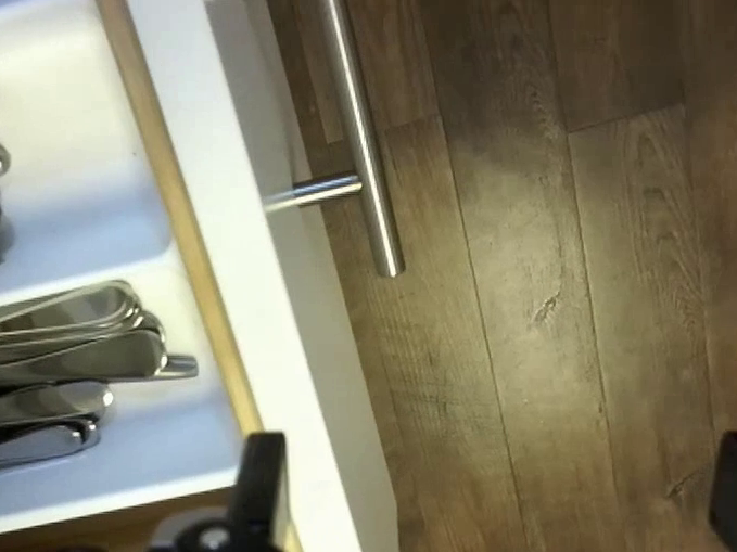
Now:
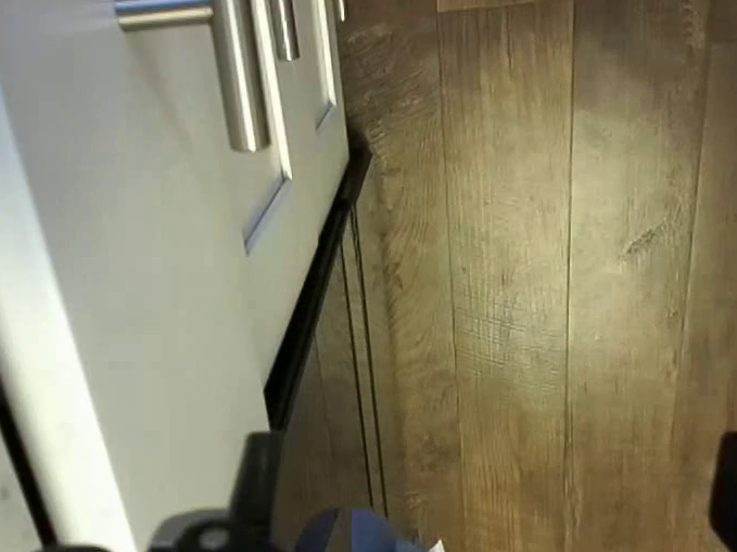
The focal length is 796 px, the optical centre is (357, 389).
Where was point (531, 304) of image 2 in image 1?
[460, 378]
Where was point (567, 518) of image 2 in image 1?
out of view
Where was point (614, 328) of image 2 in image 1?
[539, 388]
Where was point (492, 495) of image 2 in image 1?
out of view
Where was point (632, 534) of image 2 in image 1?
out of view
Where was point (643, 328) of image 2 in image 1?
[565, 384]
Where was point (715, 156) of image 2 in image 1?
[593, 226]
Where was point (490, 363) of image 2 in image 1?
[434, 438]
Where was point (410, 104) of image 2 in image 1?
hidden
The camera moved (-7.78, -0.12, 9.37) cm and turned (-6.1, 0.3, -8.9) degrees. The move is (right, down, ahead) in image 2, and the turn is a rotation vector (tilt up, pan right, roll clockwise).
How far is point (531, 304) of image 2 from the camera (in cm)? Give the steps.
Same point in image 1: (460, 378)
Lens distortion: small
Corrected for the turn = (460, 378) rotated by (6.1, -0.3, 8.9) degrees = (463, 309)
Shift in x = 463 - 531 = -68 px
Pixels from centre = 463 - 357 = 106 px
Depth = (focal length * move right - pixels from centre * move ahead) / shift = (796 * (-7.78) - 106 * 9.37) / (-68) = (-6192.88 - 993.22) / (-68) = -7186.1 / (-68) = 105.7 cm
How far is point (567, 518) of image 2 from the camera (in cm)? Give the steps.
Same point in image 1: out of view, so can't triangulate
Depth ≈ 121.0 cm
